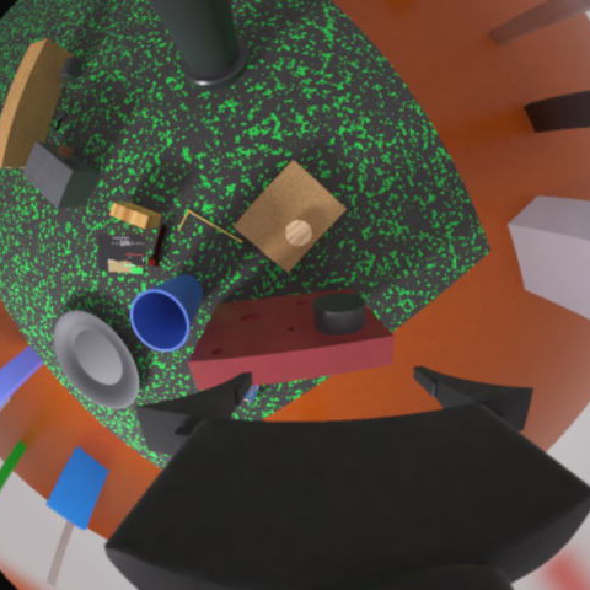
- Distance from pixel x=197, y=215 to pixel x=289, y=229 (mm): 124
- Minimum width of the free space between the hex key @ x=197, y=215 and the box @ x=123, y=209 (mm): 30
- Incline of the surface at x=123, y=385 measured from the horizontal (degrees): 23
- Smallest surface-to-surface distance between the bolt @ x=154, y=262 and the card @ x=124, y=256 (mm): 11
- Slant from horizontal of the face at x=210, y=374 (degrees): 0
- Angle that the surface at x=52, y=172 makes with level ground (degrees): 0
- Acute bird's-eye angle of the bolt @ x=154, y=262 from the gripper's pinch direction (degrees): 64
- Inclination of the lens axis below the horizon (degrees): 71
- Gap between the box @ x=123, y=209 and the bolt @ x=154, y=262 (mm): 6
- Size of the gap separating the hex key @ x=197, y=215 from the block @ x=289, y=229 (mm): 9
